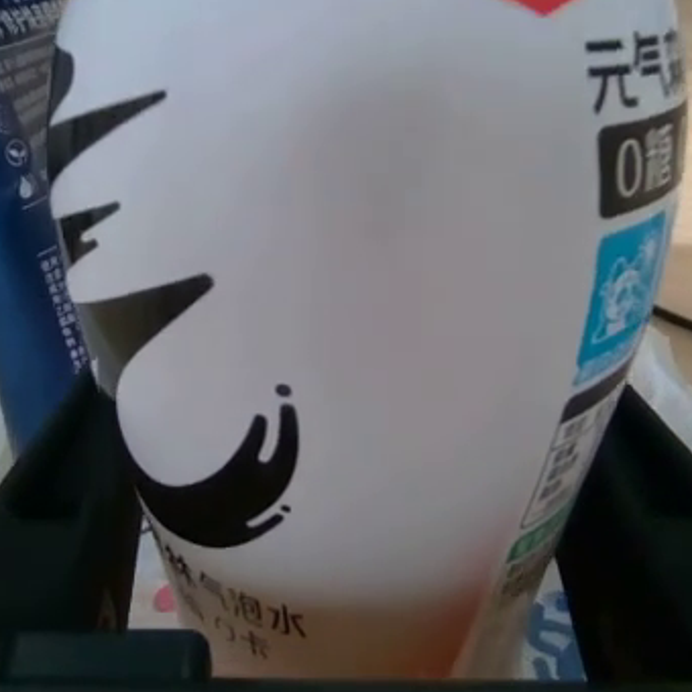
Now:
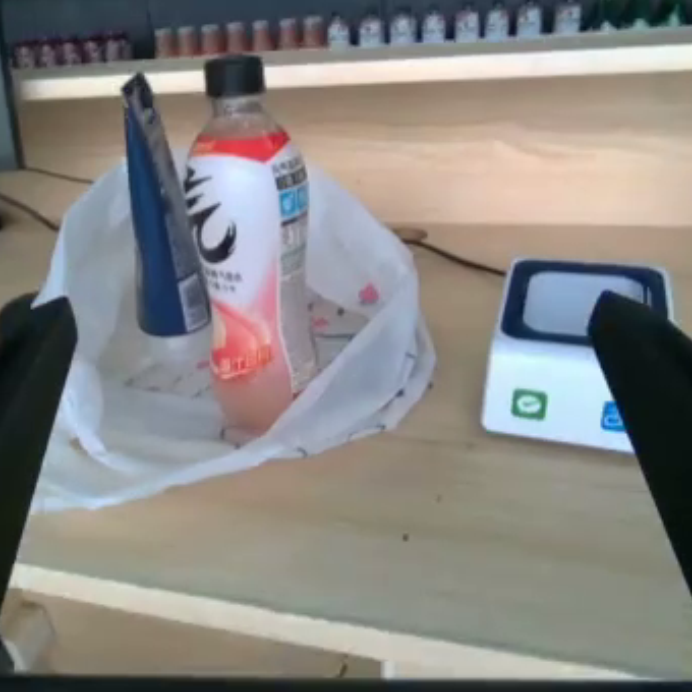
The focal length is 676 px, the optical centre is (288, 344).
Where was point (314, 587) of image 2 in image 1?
out of view
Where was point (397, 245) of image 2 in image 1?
hidden
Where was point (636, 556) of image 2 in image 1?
out of view
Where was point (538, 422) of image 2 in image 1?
out of view
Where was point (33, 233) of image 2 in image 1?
out of view
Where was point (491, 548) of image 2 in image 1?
out of view
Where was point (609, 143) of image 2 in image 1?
out of view
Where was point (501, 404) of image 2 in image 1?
out of view
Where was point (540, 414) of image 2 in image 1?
out of view
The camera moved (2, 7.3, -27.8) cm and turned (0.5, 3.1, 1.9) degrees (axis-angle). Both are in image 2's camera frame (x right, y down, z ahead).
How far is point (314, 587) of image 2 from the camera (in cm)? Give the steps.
Match in image 1: out of view, so can't triangulate
Estimated depth ~ 31.9 cm
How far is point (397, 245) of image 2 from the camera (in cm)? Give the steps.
Match in image 1: hidden, so can't triangulate
Estimated depth ~ 51.3 cm
